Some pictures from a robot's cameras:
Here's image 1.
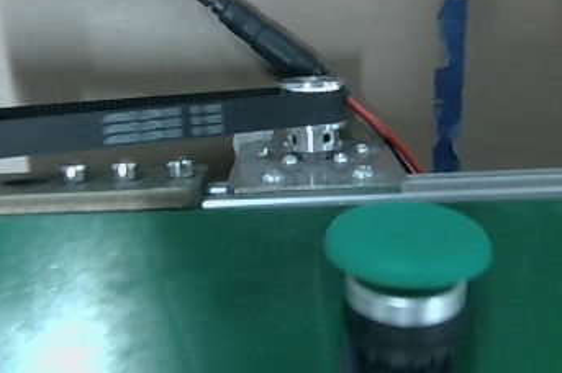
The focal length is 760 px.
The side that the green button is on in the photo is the right.
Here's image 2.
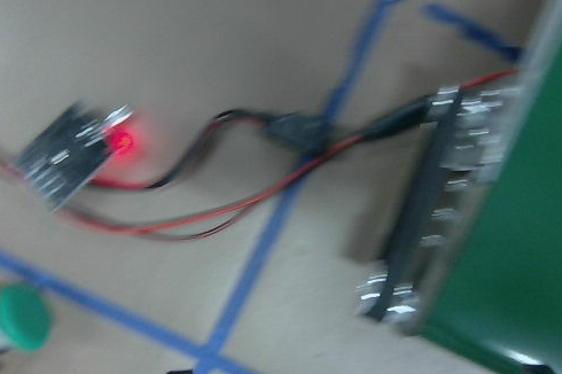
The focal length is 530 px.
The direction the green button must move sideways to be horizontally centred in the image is right.
